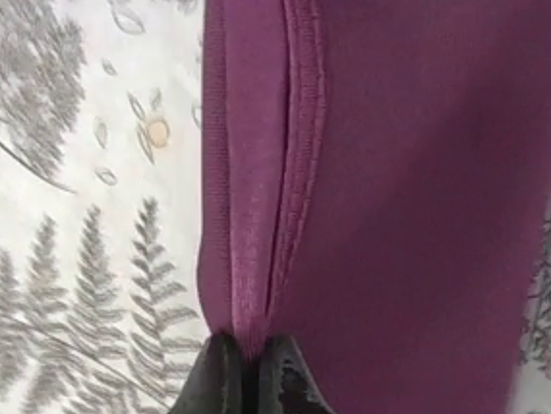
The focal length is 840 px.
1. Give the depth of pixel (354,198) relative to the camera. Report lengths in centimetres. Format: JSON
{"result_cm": 15.3}
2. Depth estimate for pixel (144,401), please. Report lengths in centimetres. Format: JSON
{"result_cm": 23.5}
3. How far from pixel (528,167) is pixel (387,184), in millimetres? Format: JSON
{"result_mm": 38}
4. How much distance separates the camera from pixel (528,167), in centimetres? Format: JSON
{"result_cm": 17.7}
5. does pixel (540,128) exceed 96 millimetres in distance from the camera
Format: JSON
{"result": true}
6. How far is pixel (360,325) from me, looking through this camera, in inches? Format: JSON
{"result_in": 6.3}
